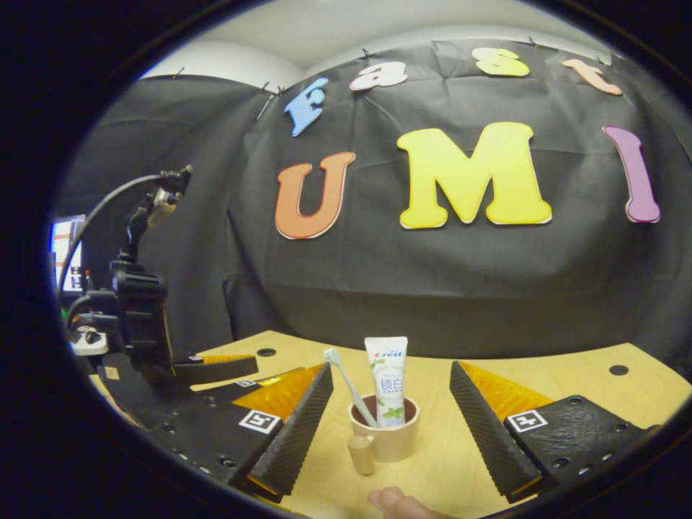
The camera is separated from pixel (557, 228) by 32.0 cm.
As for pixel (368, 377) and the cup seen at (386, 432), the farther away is pixel (368, 377).
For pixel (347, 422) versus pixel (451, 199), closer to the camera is pixel (347, 422).
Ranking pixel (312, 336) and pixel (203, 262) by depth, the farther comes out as pixel (203, 262).
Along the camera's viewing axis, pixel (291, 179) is 77.0 cm out.
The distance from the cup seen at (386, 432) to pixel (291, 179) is 82.8 cm.
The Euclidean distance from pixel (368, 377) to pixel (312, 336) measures 26.1 cm.
